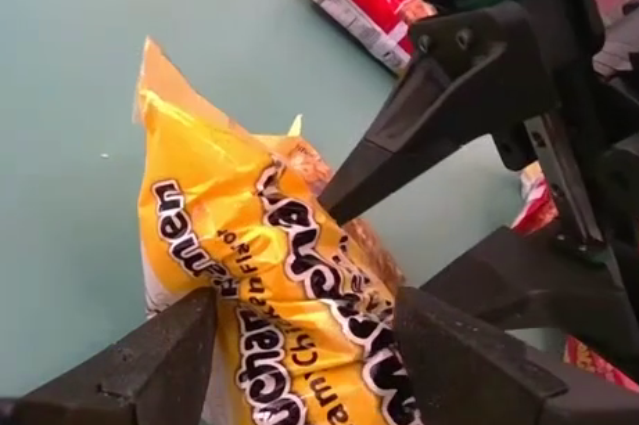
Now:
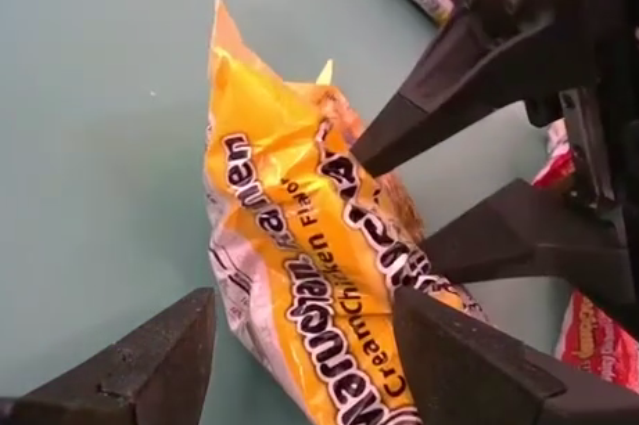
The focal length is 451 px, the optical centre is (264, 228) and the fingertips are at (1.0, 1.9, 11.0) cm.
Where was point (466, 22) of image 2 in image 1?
[424, 67]
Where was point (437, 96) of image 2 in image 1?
[401, 135]
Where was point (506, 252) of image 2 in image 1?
[498, 302]
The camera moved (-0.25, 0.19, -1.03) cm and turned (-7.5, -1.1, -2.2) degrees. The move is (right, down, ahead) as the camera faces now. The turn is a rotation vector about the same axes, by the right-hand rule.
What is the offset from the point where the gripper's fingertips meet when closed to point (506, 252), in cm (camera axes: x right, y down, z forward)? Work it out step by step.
Match in image 1: (498, 302)
Lens distortion: too large to triangulate
Depth by eye ≈ 16.0 cm
Right of the camera = (x − centre x) × depth / focal length = (506 − 264) × 16.0 / 451 = 8.6 cm
Down from the camera = (y − centre y) × depth / focal length = (252 − 228) × 16.0 / 451 = 0.9 cm
Offset = (right, down, depth) − fingertips = (8.6, 0.9, 16.0) − (1.0, 1.9, 11.0) = (7.6, -1.0, 5.0) cm
Between the fingers? no
